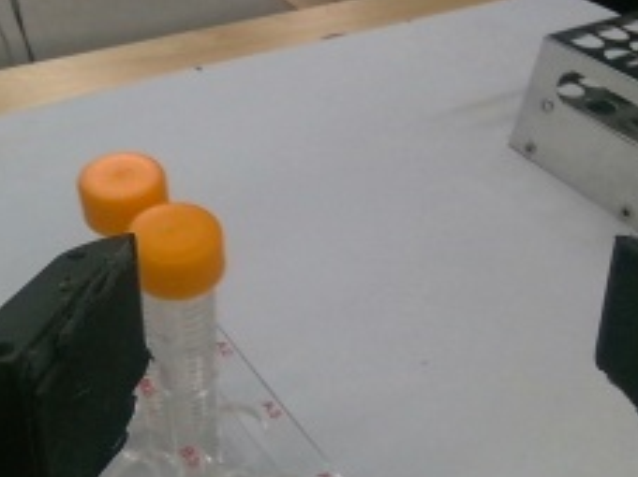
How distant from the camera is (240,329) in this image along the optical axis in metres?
0.267

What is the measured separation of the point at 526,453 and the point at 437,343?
0.059 m

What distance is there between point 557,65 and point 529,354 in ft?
0.566

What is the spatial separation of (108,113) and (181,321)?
0.290m

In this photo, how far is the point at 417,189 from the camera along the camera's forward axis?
0.355 m

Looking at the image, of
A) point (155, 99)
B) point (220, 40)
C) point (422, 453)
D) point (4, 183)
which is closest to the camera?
point (422, 453)

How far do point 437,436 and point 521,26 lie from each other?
16.82 inches

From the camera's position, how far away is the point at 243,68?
449mm

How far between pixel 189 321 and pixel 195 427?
0.033m

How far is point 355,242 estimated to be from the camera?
12.45 inches

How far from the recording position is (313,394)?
0.245 meters

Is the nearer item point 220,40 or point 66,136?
point 66,136

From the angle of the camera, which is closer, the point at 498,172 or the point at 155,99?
the point at 498,172

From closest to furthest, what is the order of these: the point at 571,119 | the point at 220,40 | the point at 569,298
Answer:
the point at 569,298
the point at 571,119
the point at 220,40

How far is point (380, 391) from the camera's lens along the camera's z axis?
0.248 m

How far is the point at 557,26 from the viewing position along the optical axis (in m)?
0.550

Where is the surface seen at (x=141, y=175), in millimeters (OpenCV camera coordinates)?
(-43, -15, 146)

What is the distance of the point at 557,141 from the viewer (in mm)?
364

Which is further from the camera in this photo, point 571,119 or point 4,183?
point 571,119

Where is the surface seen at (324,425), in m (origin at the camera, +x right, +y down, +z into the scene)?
(0.002, 0.073, 0.235)

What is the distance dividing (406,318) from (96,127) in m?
0.228

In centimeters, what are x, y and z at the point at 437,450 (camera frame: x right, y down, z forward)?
(4.5, 8.1, 23.1)

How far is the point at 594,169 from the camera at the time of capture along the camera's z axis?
350mm
